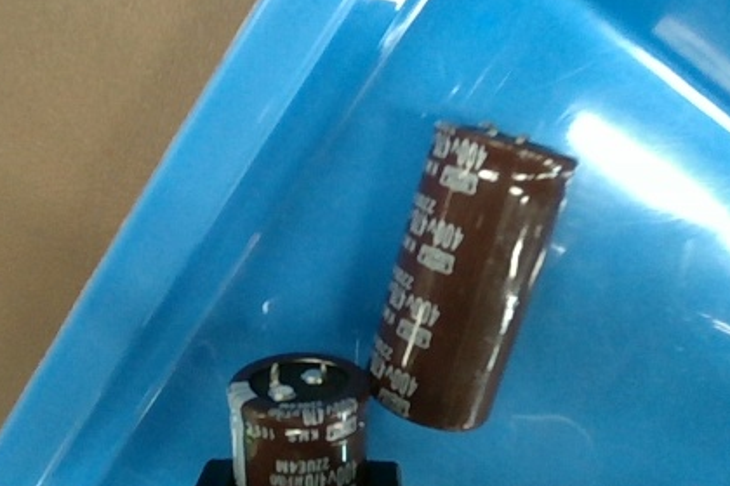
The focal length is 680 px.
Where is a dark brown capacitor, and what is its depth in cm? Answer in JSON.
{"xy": [489, 197], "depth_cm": 12.9}
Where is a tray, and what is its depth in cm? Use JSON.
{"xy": [624, 2], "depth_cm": 14.0}
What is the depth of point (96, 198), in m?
0.159
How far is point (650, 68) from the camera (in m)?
0.148
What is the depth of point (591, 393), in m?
0.171
